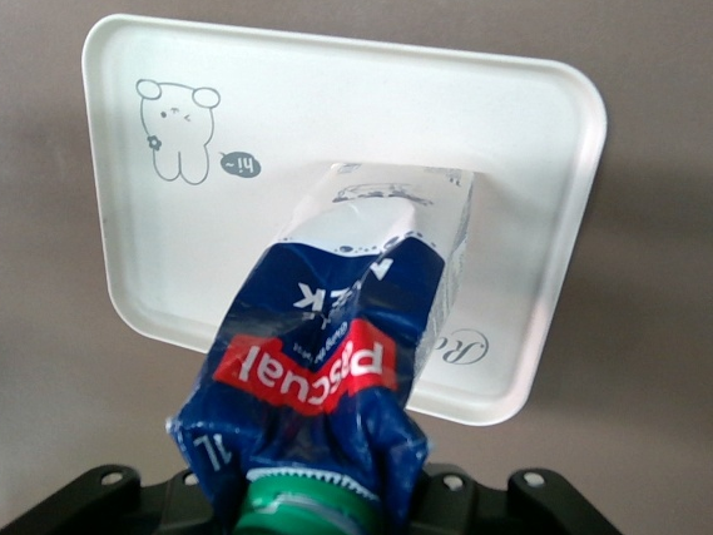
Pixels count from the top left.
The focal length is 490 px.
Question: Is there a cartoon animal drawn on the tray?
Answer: Yes, a cartoon animal is drawn on the tray.

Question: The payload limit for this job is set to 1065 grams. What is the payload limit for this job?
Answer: The payload limit is 1065 grams.

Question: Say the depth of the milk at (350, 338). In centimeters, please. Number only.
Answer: 11.4

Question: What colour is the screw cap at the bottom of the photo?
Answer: Green

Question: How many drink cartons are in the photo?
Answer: There is one drink carton.

